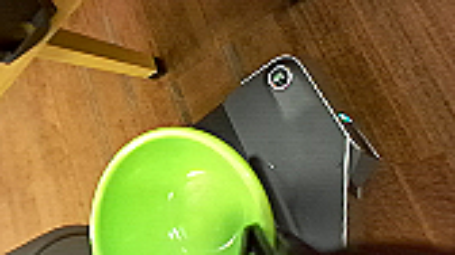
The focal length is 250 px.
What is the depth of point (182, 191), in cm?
17.0
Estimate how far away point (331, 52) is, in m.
0.775
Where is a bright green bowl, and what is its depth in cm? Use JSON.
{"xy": [180, 196], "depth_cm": 17.0}
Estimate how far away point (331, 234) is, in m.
0.494
